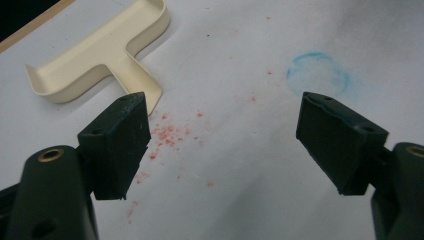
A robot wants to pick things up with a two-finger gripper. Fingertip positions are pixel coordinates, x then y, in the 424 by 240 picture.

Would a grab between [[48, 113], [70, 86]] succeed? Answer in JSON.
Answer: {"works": true}

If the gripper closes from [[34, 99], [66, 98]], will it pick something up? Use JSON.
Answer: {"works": false, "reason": "finger_hits_object"}

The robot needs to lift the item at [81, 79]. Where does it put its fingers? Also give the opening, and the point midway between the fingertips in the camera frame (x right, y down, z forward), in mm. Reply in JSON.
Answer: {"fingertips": [[36, 118], [63, 81]], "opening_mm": 48, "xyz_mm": [-176, -23, 234]}

